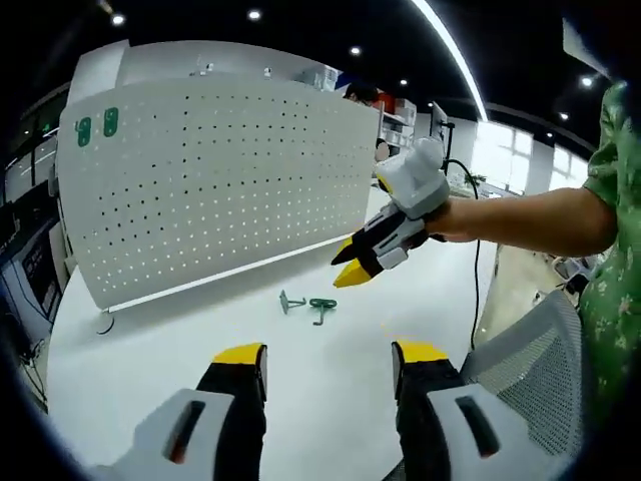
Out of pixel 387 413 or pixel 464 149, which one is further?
pixel 464 149

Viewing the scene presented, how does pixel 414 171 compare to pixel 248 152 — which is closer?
pixel 414 171

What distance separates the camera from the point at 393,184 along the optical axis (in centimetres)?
21.2

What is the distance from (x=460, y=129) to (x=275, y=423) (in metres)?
6.33

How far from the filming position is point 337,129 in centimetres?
42.6

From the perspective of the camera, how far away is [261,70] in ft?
6.85

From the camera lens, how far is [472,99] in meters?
3.08

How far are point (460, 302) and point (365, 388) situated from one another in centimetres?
28.3

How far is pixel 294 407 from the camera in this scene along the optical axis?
183 millimetres

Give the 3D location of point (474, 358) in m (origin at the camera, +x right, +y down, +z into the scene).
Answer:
(0.236, 0.179, 0.240)

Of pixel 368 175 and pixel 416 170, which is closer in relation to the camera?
pixel 416 170

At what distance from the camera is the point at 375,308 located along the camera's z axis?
0.35 meters

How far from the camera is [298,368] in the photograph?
0.766ft

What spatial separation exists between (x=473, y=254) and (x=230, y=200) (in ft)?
2.32

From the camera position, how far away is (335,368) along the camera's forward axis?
238 mm

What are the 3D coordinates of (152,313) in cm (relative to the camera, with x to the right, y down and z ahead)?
(-29.8, 11.6, 25.9)

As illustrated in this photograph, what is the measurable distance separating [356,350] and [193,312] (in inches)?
10.37

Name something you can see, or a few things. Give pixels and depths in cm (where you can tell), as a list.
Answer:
- mesh chair [531,361]
- black cable [476,267]
- white pegboard plate [220,180]: 31.2 cm
